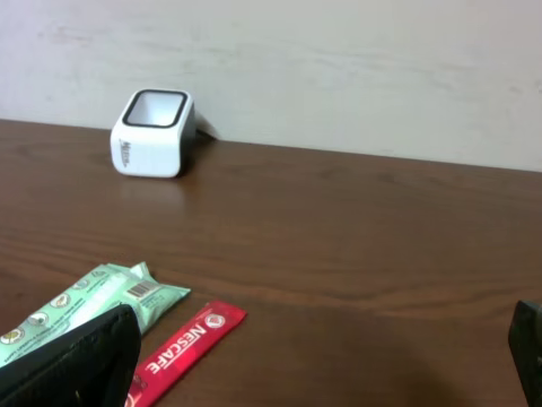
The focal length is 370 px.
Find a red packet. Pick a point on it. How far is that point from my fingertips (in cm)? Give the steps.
Where the fingertips would meet: pixel (317, 336), depth ~ 9.5 cm
Red packet: pixel (157, 373), depth ~ 24.5 cm
Forward = object depth - fingertip depth = 24.5 - 9.5 = 15.0 cm
Right of the fingertips ~ -10.8 cm
Down from the fingertips ~ 8.1 cm
Straight-line distance = sqrt(forward**2 + right**2 + down**2) = sqrt(15.0**2 + (-10.8)**2 + 8.1**2) = 20.2 cm
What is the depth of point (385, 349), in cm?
29.0
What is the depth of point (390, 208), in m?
0.47
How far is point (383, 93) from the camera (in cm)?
54.9
